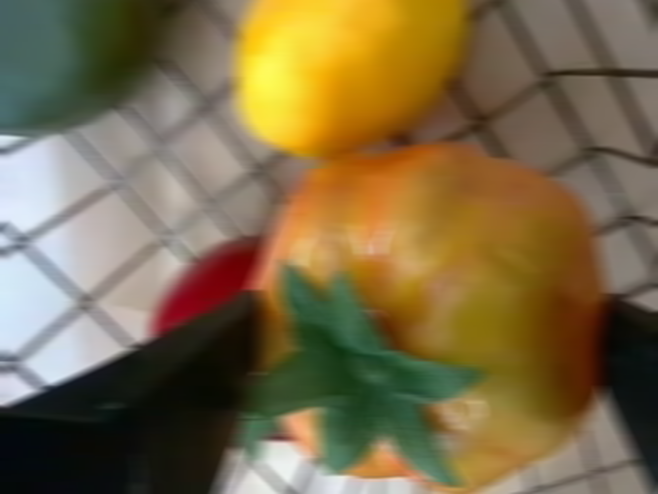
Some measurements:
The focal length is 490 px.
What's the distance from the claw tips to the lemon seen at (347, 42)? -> 0.067 meters away.
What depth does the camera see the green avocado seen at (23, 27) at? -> Maybe 0.132 meters.
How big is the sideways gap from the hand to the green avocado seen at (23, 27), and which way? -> I'd say 0.110 meters left.
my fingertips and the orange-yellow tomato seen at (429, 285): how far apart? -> My estimate: 0.027 meters.
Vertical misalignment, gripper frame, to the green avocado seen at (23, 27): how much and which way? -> That's 0.062 meters up, gripper frame.
